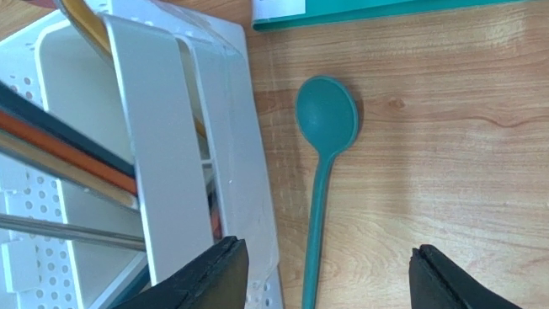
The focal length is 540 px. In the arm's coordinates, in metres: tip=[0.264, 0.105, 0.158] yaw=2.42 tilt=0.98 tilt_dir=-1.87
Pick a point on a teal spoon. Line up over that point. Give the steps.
Teal spoon: pixel (325, 108)
Spot straight below the gripper: (481, 212)
Offset right in the picture ≈ -0.084 m
Offset up in the picture ≈ 0.056 m
Picture right, in the arm's axes = (cos(yaw), sin(yaw)) = (cos(2.42), sin(2.42)) = (-0.751, 0.661)
Picture up, in the arm's axes = (-sin(yaw), cos(yaw)) = (-0.661, -0.751)
Move = offset right · picture right + offset up · picture up = -0.084 · (-0.751, 0.661) + 0.056 · (-0.661, -0.751) = (0.026, -0.098) m
New position = tip + move = (0.264, 0.105) + (0.026, -0.098) = (0.290, 0.007) m
Length of the move = √(0.026² + (-0.098)²) = 0.101 m
Lined up before moving (within 0.02 m)? 0.101 ≥ 0.02, so no
